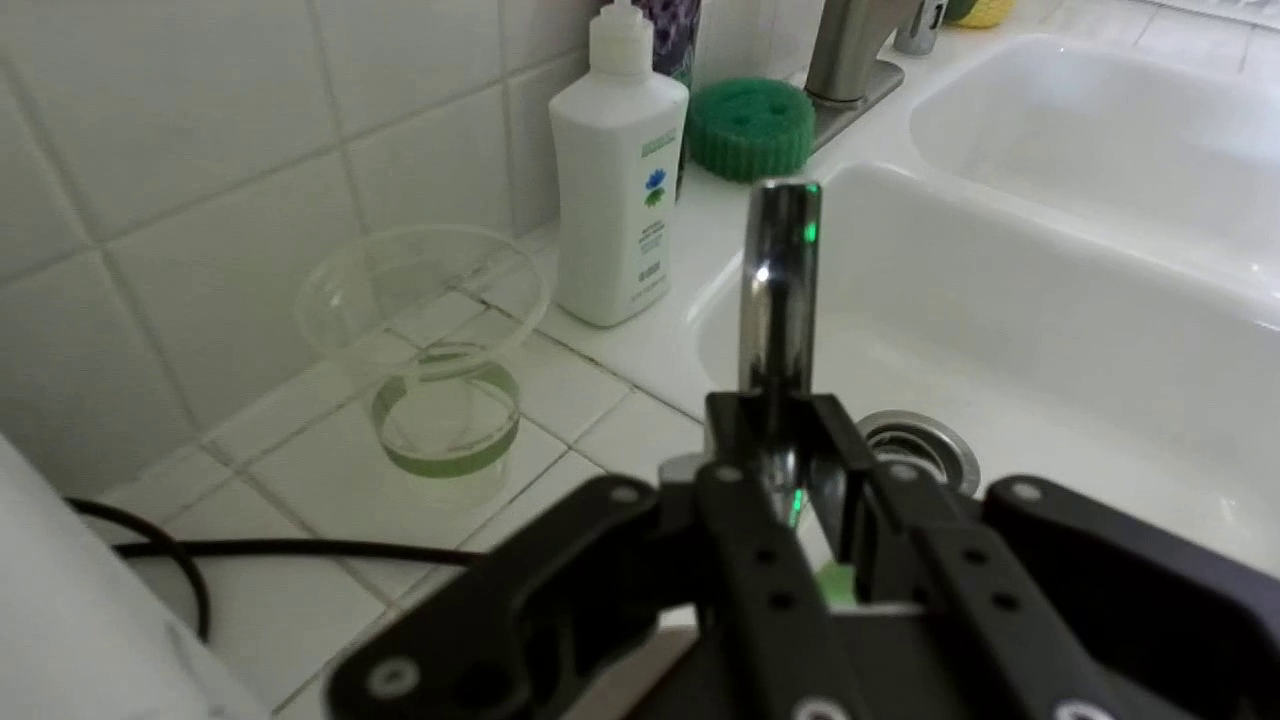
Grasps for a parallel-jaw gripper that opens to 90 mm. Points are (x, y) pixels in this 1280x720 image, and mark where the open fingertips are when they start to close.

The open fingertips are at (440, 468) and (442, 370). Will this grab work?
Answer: Yes

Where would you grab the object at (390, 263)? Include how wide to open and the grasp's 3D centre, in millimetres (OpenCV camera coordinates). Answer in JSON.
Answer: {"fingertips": [[283, 360], [401, 342]], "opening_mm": 46, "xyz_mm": [-122, -4, 300]}

